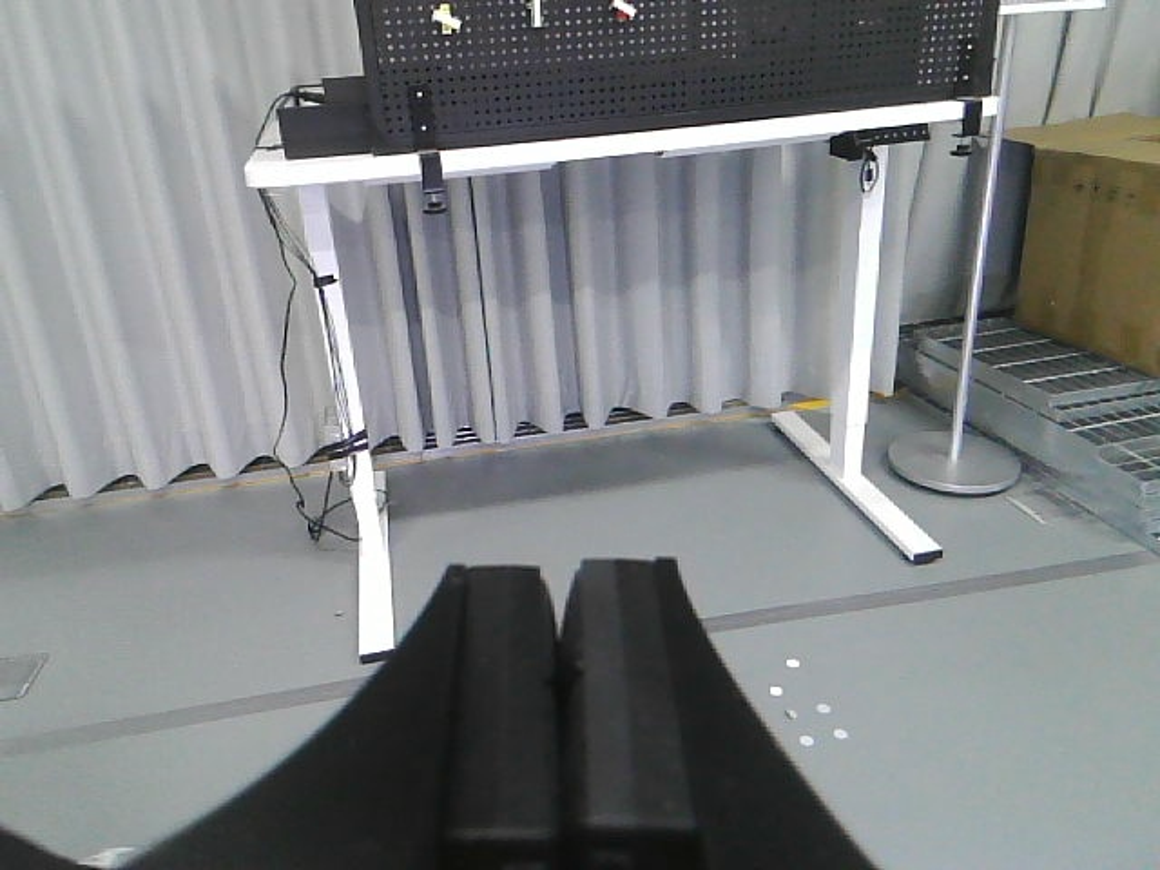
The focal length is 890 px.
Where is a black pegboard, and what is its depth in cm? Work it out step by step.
Location: (691, 62)
Opposite edges: (367, 76), (990, 76)
Apparent size = 990 - 367 = 623 px
Real size ≈ 97.5 cm
Distance = focal length × real size / apparent size = 890 × 97.5 / 623 = 139.3 cm
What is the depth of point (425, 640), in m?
0.091
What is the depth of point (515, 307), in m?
2.150
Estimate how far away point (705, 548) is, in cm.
180.5
